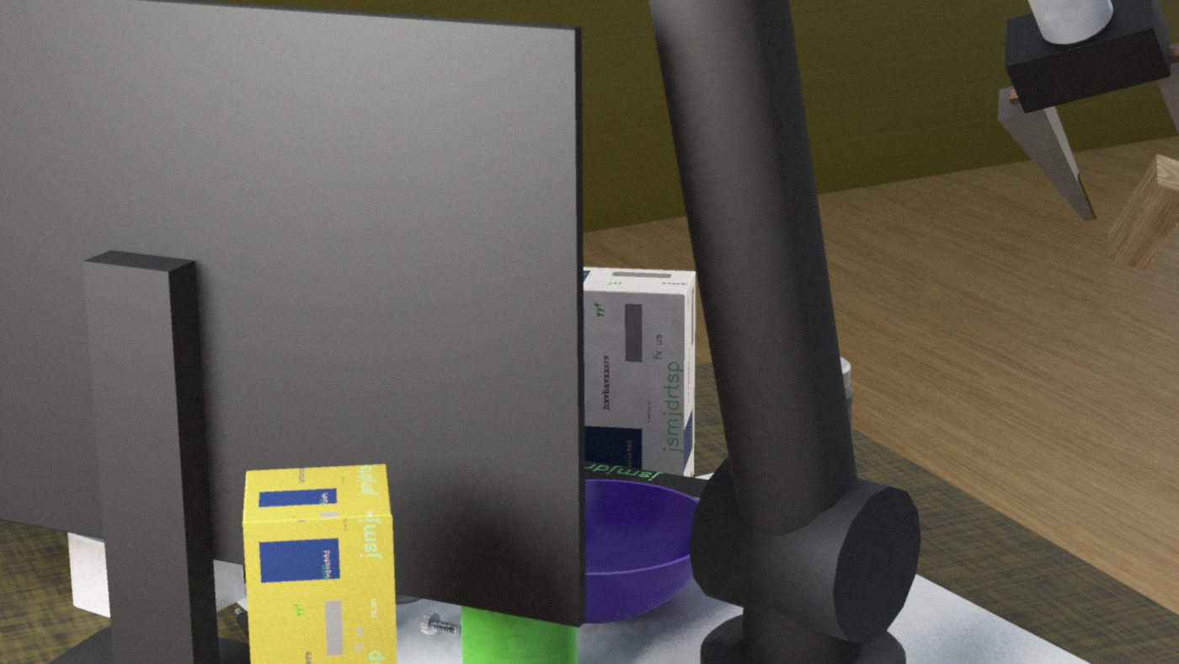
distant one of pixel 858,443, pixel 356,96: Pixel 858,443
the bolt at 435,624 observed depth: 139.3 cm
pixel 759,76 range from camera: 110.3 cm
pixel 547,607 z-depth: 116.0 cm
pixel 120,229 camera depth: 121.0 cm
